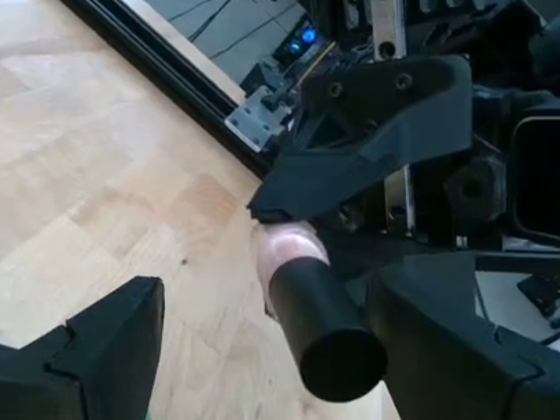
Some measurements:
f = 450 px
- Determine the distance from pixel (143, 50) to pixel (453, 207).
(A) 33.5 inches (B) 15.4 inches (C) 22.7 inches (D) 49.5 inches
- B
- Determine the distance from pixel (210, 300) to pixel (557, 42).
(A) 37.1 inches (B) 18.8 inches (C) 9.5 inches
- C
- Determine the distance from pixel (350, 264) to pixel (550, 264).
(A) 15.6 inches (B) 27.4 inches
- A
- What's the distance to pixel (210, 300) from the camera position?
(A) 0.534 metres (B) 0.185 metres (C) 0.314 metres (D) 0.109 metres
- C
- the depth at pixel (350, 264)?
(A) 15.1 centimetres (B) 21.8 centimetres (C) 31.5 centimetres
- A
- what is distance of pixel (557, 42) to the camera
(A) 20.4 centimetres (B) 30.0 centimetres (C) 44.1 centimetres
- A
